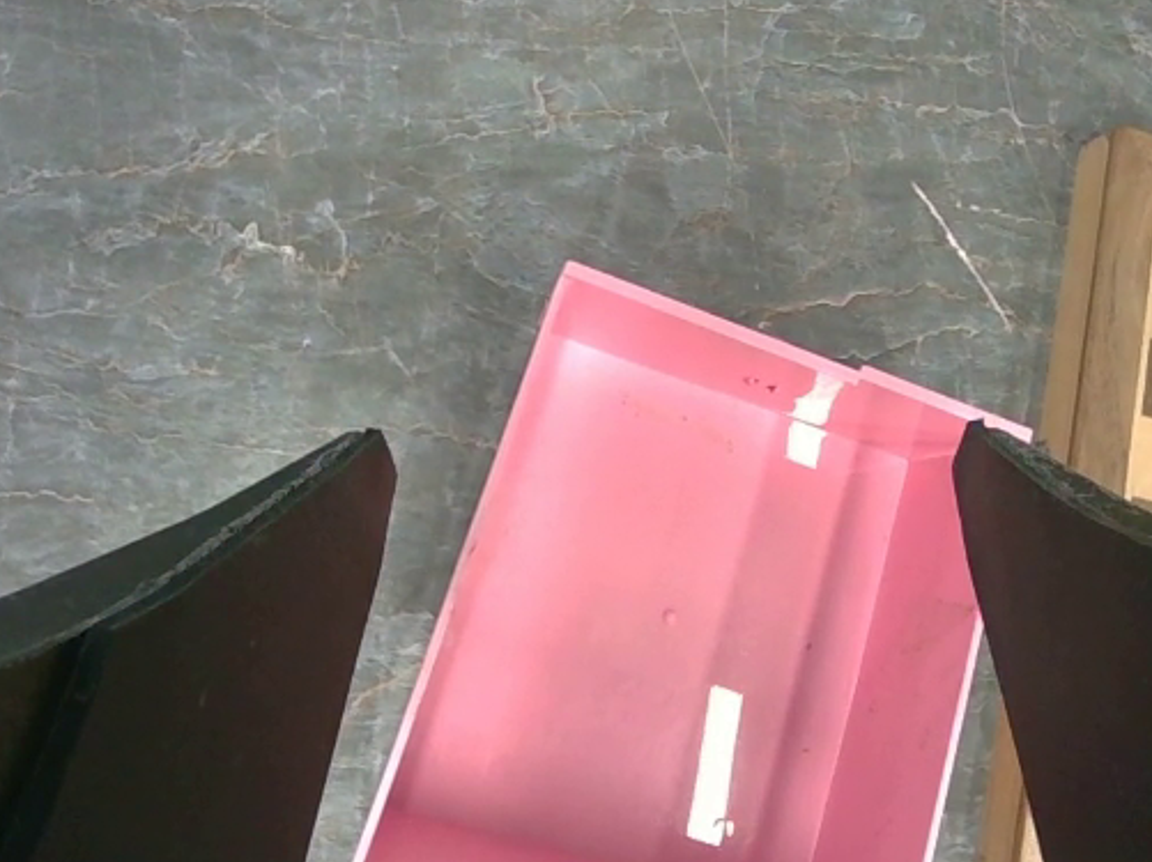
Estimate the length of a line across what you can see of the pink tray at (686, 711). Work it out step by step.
Actual span ≈ 16.0 cm
Opposite edges: (459, 566), (956, 741)
Span in pixels = √((956 − 459)² + (741 − 566)²) = 527 px
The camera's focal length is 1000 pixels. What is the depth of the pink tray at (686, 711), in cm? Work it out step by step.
Depth = focal length × actual span ÷ span in pixels = 1000 × 16.0 ÷ 527 = 30.4 cm
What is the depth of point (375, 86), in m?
0.346
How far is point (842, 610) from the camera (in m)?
0.347
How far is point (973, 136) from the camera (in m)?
0.401
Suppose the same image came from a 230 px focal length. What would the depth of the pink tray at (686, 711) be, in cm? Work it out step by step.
Depth = focal length × actual span ÷ span in pixels = 230 × 16.0 ÷ 527 = 7.0 cm
